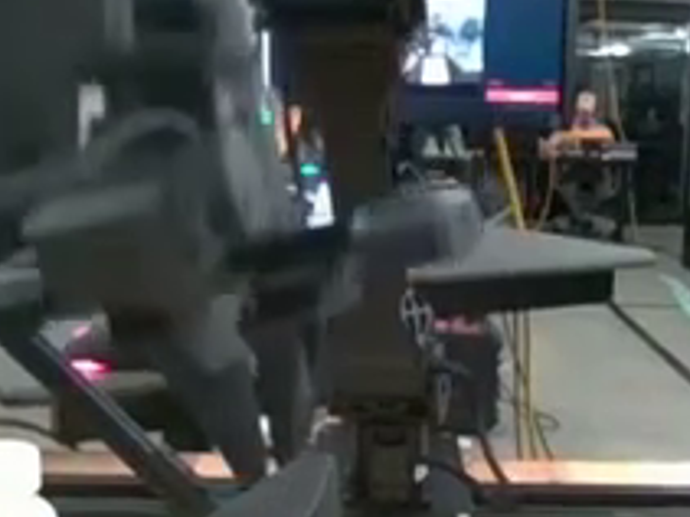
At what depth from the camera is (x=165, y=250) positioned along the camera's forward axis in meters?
0.34

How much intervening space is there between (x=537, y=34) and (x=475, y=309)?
0.987 ft

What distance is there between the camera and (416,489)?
768 mm

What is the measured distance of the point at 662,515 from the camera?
76.9cm

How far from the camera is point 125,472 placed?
0.86m

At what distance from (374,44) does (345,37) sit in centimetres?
1.7

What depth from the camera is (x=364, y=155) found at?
2.147ft

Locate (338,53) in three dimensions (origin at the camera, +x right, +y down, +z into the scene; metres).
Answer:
(-0.002, -0.118, 0.624)

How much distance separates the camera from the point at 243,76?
355mm

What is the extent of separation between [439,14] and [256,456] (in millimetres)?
914

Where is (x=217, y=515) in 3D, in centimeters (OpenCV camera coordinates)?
(-1.1, 2.2, 9.0)

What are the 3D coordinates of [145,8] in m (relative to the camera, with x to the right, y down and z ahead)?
(-0.056, -0.071, 0.313)

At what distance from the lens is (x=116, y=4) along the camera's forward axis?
11.89 inches

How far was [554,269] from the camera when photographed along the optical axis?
1.18 meters

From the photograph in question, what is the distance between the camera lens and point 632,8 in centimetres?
488.4

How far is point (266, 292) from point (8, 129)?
10.1 centimetres
